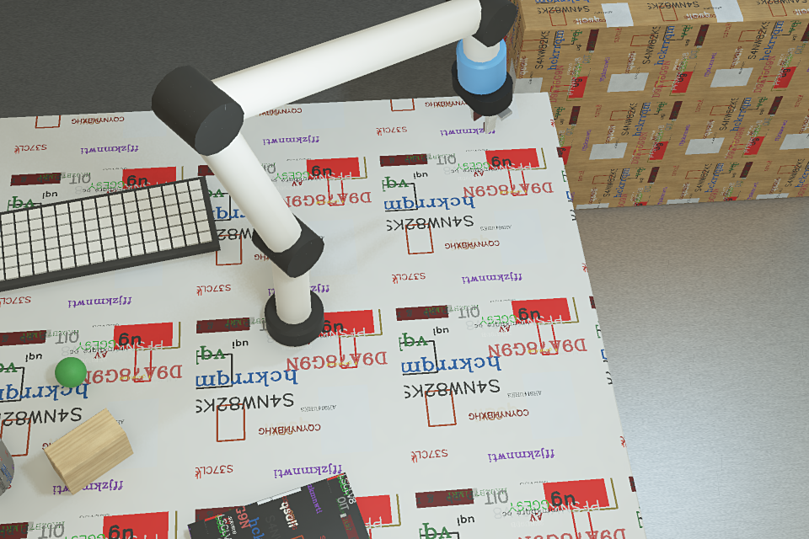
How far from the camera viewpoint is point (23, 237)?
1584mm

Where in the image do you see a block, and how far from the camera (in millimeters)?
(88, 450), 1361 millimeters

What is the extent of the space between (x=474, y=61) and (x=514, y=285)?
335mm

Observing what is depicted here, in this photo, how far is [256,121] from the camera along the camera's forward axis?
1740 millimetres

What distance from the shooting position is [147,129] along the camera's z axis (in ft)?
5.656

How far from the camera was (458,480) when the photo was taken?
1421mm

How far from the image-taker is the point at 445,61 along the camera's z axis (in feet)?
10.265

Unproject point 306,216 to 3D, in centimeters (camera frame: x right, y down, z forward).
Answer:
(-14.2, -7.8, 164.3)

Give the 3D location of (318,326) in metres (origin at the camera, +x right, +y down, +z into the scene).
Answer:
(-0.114, 0.076, 1.509)

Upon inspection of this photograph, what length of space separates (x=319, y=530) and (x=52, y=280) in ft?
1.724

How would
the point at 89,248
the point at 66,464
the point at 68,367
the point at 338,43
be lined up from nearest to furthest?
1. the point at 338,43
2. the point at 66,464
3. the point at 68,367
4. the point at 89,248

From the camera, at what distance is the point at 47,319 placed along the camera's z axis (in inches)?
60.28

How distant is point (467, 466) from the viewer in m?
1.433

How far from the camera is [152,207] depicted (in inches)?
63.96

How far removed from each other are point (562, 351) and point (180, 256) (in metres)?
0.547

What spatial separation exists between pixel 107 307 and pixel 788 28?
1577 millimetres

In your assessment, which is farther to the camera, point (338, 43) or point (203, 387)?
point (203, 387)

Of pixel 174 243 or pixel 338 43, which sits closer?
pixel 338 43
